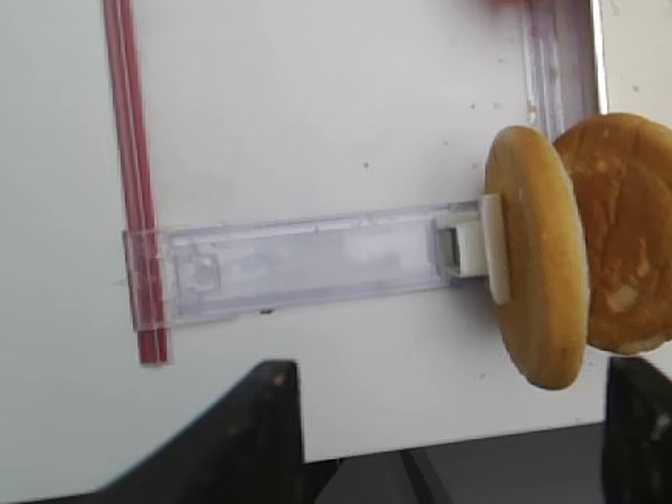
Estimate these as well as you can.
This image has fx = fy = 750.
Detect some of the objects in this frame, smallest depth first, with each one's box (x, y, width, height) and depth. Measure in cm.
1. brown toy bun: [485, 127, 104, 263]; 23.2 cm
2. clear plastic holder: [125, 203, 354, 128]; 30.2 cm

